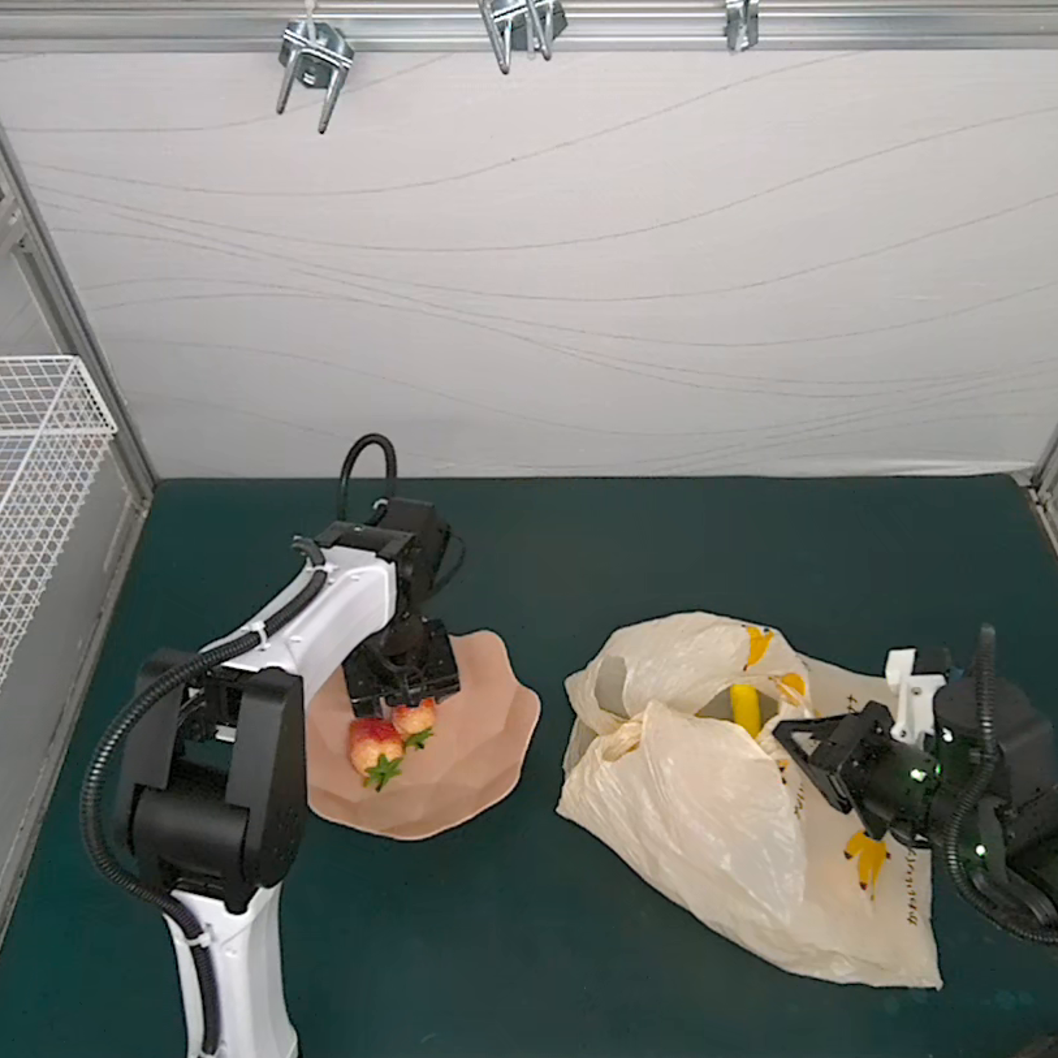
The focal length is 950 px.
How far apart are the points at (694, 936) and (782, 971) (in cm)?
8.7
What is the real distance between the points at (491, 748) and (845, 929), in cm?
38.1
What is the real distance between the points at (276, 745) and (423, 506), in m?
0.35
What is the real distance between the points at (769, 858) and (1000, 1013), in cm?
27.3
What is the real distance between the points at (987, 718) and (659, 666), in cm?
39.2
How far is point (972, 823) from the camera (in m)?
0.60
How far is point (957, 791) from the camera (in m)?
0.62
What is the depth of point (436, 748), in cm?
98.3
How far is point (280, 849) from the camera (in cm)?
54.7
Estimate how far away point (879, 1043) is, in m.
0.82
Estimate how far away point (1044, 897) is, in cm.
56.6
